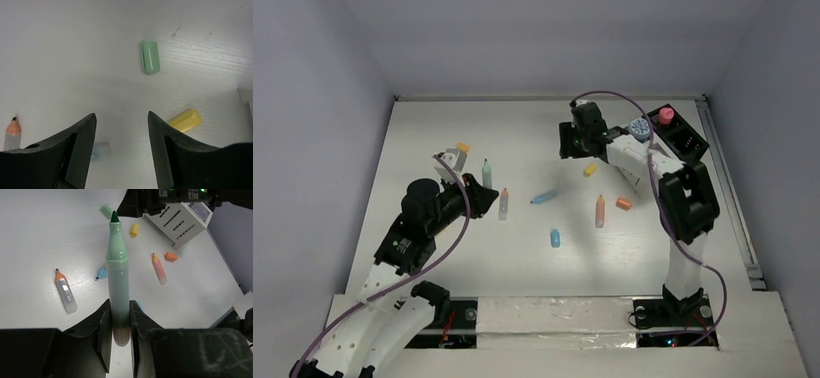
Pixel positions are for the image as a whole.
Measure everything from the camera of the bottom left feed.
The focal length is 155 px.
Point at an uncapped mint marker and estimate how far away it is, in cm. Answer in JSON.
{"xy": [117, 279], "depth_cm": 9.6}
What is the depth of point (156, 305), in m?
0.442
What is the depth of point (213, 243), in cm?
69.6
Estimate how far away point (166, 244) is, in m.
0.547
